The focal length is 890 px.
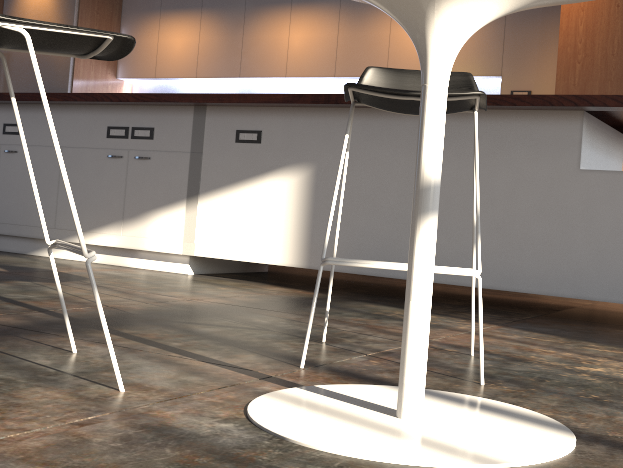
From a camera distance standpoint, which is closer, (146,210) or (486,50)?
(146,210)

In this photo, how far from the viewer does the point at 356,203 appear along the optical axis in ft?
14.0

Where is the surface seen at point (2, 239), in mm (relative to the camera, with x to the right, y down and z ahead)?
(-1911, 31, 5580)

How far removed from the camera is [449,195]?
4.03 meters

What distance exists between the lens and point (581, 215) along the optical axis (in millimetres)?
3726

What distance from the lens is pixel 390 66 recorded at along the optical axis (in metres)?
7.13

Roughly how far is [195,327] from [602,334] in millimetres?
1623

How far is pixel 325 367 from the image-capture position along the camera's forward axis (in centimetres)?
224

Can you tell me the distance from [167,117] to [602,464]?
3762mm

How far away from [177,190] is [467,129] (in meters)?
1.68

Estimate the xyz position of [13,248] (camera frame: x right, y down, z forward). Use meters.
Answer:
(-1.83, 0.09, 5.53)

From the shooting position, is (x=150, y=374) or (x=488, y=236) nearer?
(x=150, y=374)

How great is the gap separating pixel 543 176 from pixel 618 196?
0.33m

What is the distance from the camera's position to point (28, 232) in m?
5.39

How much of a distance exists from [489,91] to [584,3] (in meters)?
1.29

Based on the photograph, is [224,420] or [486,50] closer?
[224,420]

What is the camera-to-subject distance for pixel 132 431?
4.91 feet

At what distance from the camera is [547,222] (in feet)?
12.5

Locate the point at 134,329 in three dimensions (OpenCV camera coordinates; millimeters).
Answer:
(-521, 281, 2656)

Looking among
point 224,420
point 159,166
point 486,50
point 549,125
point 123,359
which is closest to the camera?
point 224,420

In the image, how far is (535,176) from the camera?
3.83 metres

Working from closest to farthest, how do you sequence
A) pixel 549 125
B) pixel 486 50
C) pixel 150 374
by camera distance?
1. pixel 150 374
2. pixel 549 125
3. pixel 486 50

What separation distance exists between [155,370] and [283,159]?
8.37 ft
